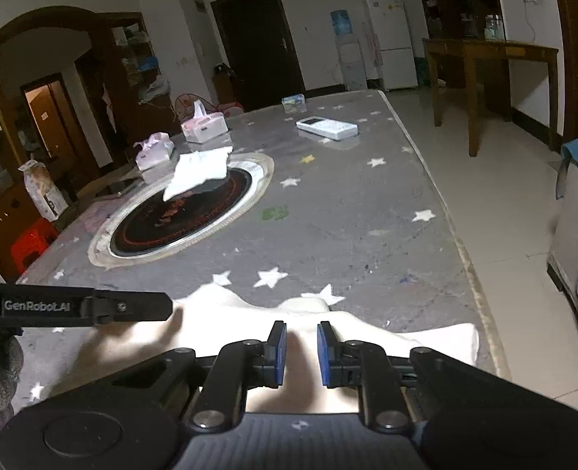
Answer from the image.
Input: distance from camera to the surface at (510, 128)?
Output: 206.4 cm.
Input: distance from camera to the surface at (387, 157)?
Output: 38.8 cm.
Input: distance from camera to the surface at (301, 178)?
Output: 39.7 cm.
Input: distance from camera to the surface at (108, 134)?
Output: 396.2 cm.
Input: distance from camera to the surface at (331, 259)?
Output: 24.9 cm.
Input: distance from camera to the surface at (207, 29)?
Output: 377.6 cm.
